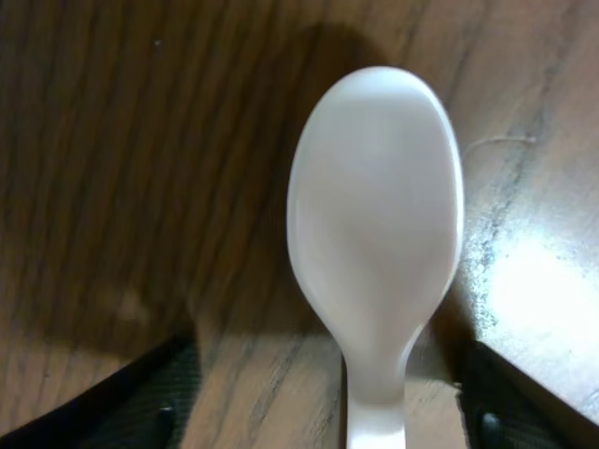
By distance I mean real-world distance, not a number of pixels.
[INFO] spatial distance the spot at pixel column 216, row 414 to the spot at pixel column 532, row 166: 0.09 m.
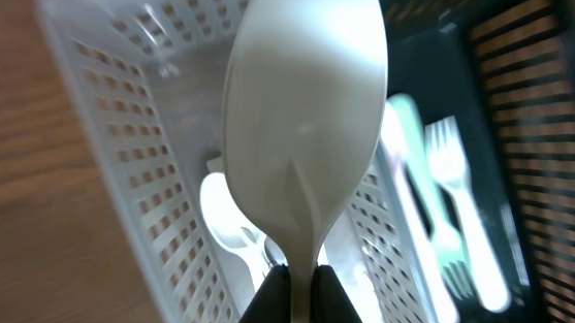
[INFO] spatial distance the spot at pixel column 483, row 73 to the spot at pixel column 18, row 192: 0.34 m.
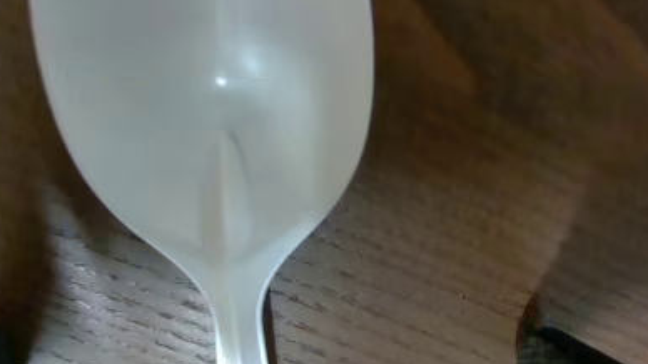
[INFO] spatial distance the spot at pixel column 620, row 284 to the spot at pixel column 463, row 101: 0.05 m.
